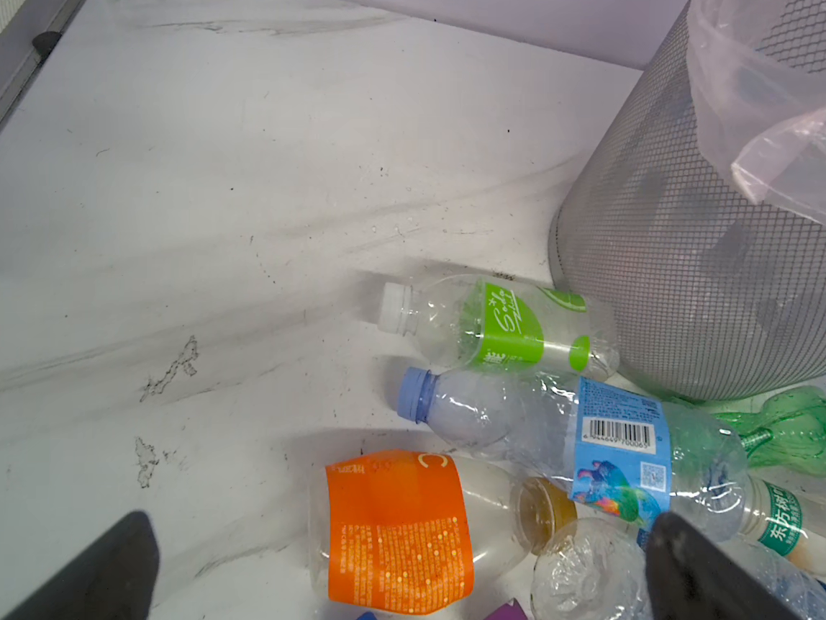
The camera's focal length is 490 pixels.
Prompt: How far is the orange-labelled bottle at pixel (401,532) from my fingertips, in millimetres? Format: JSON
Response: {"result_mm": 181}

